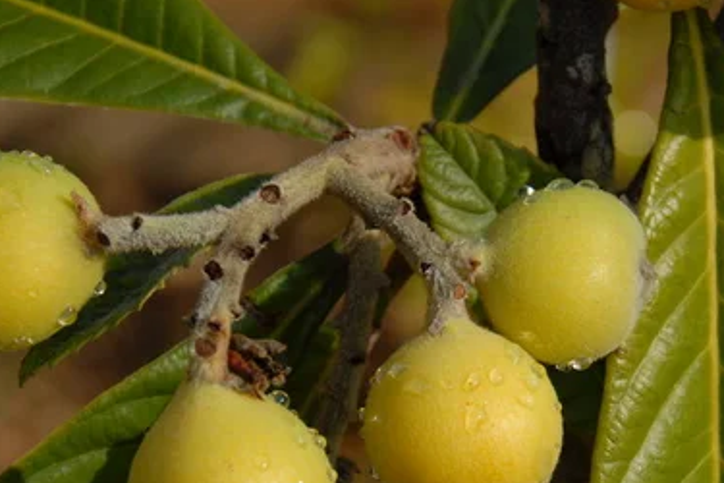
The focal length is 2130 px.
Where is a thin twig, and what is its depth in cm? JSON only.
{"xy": [255, 228], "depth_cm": 33.9}
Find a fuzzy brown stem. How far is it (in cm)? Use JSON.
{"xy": [354, 337], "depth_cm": 37.3}
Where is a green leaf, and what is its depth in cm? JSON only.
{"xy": [132, 281], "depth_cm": 38.0}
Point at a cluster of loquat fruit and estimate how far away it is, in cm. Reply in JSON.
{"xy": [253, 449], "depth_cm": 31.8}
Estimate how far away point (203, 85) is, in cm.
42.5
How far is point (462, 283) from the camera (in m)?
0.344
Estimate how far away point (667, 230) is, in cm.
37.2
